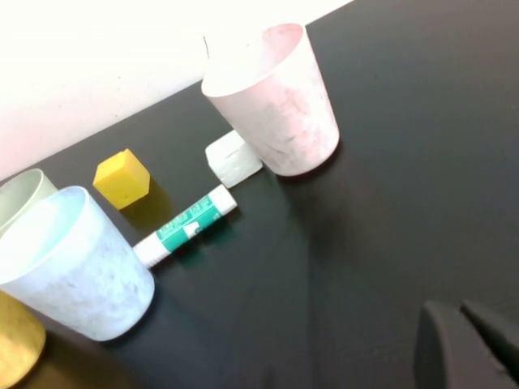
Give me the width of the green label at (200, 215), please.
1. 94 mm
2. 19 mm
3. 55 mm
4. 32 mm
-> 2
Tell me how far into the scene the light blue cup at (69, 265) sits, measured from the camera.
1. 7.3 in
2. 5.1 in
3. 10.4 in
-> 3
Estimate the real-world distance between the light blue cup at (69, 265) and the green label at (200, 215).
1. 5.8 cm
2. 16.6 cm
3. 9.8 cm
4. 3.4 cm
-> 3
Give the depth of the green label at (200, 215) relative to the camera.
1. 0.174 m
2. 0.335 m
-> 2
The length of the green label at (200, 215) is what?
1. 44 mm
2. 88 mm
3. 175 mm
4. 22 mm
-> 1
